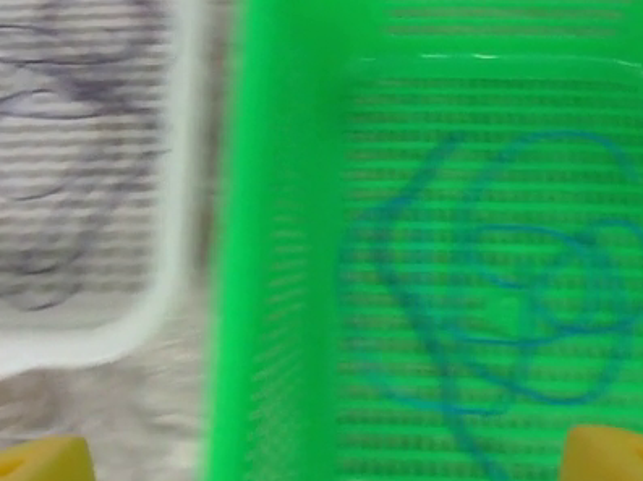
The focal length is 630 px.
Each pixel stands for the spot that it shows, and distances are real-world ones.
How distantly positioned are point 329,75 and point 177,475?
227 mm

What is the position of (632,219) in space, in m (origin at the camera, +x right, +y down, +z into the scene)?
(0.166, -0.011, 0.336)

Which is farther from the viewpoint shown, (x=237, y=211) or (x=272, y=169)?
(x=272, y=169)

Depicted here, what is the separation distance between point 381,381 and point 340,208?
3.70 inches

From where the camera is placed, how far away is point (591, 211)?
33.9 cm

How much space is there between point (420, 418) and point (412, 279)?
7.0 centimetres

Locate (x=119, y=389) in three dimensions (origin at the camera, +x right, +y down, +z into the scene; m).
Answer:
(-0.105, 0.078, 0.331)

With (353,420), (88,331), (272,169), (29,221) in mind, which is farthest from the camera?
(29,221)

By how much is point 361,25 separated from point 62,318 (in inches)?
8.92

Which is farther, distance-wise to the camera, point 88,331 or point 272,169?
point 272,169

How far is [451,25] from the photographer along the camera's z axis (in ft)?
1.152

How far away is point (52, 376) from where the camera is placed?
0.334 m

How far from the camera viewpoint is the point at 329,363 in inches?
12.74

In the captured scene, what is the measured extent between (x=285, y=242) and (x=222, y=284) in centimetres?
5.2

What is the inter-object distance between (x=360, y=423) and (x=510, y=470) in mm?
75

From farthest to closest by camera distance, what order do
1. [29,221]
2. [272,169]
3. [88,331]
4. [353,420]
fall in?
[29,221], [353,420], [272,169], [88,331]

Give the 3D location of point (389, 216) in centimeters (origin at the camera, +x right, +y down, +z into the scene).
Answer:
(3.7, -1.3, 34.3)

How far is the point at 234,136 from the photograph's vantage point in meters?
0.261

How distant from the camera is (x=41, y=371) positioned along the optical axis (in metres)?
0.335

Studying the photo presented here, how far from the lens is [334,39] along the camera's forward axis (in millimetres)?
342

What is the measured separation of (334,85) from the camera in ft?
1.176

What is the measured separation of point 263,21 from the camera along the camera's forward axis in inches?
10.94

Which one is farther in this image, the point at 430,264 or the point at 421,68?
the point at 421,68
